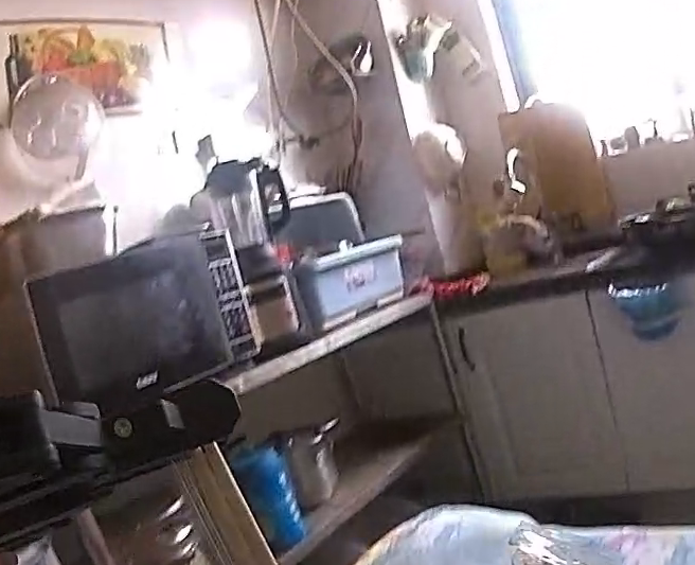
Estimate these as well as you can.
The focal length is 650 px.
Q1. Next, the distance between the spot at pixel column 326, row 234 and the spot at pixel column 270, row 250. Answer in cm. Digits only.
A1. 42.3

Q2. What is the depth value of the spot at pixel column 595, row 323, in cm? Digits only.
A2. 158.1

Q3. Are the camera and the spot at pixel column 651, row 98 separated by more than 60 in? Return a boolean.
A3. True

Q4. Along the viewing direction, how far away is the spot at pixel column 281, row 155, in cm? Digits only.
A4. 203.1

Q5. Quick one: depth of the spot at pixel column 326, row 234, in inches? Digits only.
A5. 72.3

